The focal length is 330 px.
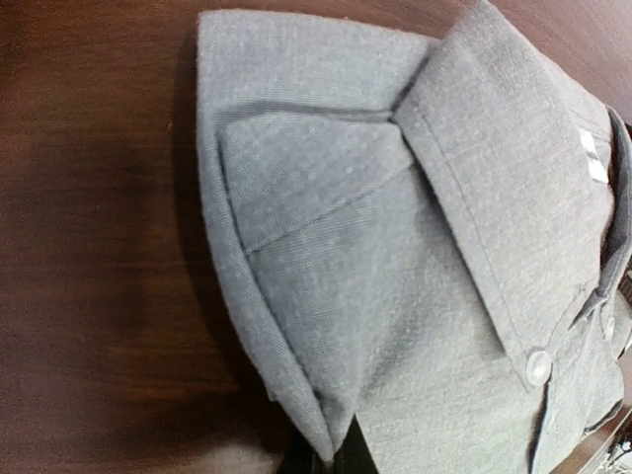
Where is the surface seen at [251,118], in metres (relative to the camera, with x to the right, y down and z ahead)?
(-0.017, -0.030, 0.072)

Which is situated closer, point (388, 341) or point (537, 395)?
point (388, 341)

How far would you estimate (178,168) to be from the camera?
0.080 metres

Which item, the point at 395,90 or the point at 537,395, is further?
the point at 537,395

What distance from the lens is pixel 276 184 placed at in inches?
2.83

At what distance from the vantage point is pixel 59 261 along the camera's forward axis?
7.0cm

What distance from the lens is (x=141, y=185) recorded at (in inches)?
3.02

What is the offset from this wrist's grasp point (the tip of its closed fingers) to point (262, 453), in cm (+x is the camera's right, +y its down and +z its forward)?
(-2.3, 2.0, 0.7)

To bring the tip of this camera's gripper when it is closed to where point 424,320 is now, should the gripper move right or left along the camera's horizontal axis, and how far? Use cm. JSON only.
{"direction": "right", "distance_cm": 2.7}

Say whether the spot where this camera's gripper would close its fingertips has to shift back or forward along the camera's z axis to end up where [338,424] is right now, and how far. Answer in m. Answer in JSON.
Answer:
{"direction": "back", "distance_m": 0.020}

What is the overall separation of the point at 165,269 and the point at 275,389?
0.043 metres

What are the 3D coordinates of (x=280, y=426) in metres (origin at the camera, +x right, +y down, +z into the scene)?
(-0.015, 0.061, 0.101)

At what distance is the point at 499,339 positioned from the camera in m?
0.096

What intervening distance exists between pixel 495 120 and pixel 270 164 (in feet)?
0.200

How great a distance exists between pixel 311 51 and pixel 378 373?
0.293 ft

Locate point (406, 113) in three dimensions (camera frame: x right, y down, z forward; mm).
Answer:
(22, -35, 81)

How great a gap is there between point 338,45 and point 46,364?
0.406 ft

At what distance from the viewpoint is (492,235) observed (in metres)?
0.085

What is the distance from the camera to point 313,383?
0.244ft

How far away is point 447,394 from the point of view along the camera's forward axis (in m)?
0.095

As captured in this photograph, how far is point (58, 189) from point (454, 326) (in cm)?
11.8

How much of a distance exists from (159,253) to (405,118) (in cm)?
7.4

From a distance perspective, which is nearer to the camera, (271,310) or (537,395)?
(271,310)

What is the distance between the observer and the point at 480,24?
0.076m

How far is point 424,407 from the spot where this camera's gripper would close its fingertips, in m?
0.030
